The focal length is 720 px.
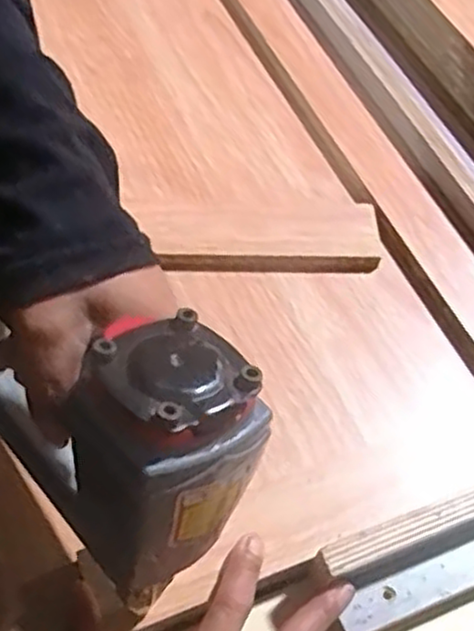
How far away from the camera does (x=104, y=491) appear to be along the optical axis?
26.9 cm

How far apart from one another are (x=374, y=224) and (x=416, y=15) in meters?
0.237

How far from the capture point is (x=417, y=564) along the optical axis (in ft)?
1.262

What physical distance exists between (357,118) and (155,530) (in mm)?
448

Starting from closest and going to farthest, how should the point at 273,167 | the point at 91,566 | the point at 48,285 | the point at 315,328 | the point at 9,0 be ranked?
the point at 48,285, the point at 9,0, the point at 91,566, the point at 315,328, the point at 273,167

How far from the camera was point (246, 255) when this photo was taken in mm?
521

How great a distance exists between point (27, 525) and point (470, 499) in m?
0.252

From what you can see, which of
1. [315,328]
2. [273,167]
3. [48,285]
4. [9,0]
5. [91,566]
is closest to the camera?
[48,285]

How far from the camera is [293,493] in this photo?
41.0 cm

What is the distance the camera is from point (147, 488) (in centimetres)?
23.8

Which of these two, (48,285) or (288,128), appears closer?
(48,285)

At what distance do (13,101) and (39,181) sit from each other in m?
0.032

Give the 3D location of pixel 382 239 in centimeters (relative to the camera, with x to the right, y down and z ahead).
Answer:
(10.7, -5.3, 54.5)

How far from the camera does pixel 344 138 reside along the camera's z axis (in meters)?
0.602

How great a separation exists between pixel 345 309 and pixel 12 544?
0.879ft

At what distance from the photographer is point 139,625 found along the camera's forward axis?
1.165 ft

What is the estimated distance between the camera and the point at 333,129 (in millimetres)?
610

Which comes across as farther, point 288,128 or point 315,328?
point 288,128

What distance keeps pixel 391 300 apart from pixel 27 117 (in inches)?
11.99

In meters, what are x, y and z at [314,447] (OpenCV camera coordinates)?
(0.048, 0.083, 0.439)

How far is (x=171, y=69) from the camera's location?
65.6 centimetres

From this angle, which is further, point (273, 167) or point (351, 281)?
point (273, 167)

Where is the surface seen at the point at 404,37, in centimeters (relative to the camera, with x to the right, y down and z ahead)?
(15.2, -24.4, 69.9)
